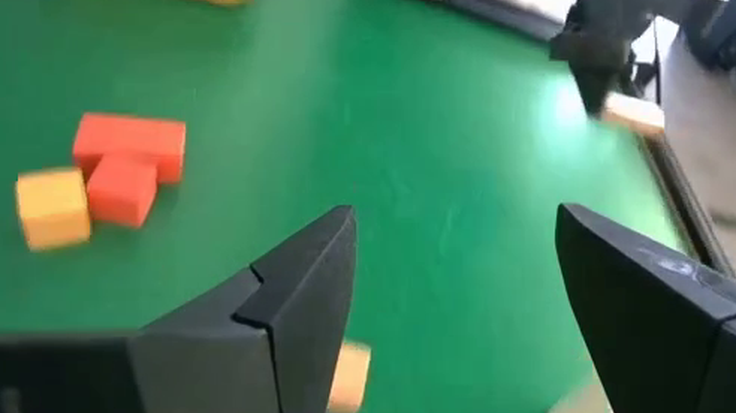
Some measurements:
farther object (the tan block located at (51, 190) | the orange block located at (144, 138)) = orange block
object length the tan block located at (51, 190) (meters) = 0.045
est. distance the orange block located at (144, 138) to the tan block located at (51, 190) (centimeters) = 6.0
